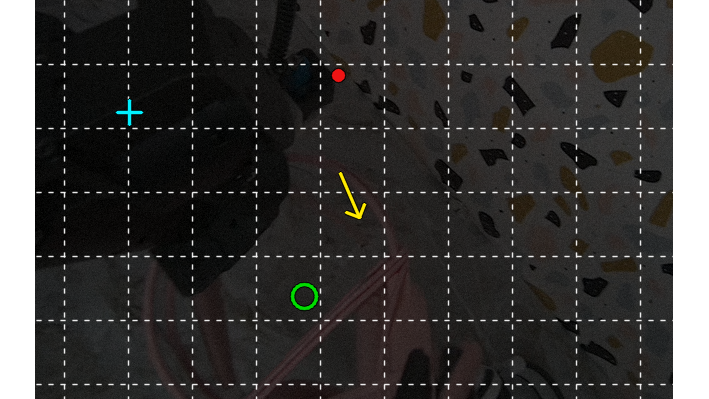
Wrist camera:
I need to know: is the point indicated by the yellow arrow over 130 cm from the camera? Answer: Nope
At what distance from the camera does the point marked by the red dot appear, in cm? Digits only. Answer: 70
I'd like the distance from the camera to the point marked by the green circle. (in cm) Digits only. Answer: 53
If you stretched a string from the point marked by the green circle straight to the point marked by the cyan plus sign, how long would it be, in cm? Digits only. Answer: 40
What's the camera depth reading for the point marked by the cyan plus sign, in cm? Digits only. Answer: 15
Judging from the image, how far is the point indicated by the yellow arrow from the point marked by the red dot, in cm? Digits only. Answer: 24
